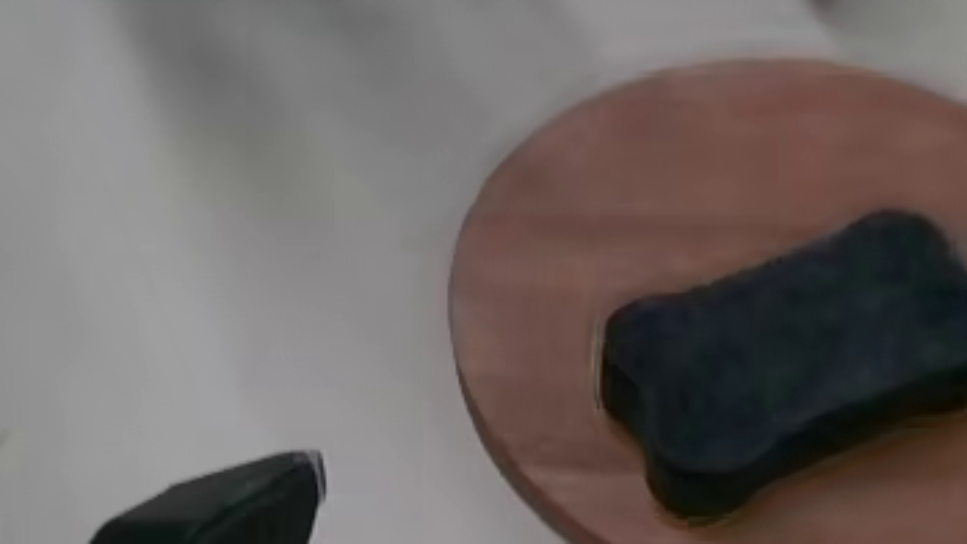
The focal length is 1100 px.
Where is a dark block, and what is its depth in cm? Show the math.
Location: (744, 376)
Opposite edges: (766, 264), (847, 446)
Apparent span = √((847 − 766)² + (446 − 264)²) = 199 px
Physical span ≈ 3.5 cm
Distance from the camera = focal length × physical span / apparent span = 1100 × 3.5 / 199 = 19.3 cm
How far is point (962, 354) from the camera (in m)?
0.18
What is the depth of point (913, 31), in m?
0.28
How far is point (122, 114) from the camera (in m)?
0.26
